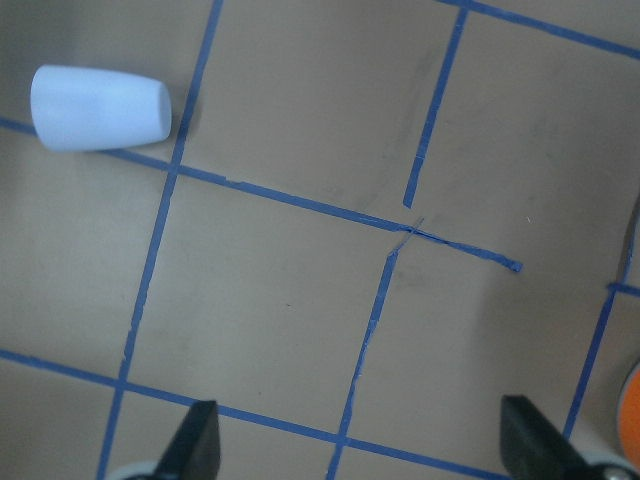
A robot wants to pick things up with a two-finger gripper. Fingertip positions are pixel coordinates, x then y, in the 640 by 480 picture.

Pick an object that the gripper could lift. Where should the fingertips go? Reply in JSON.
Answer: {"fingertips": [[107, 63], [109, 158]]}

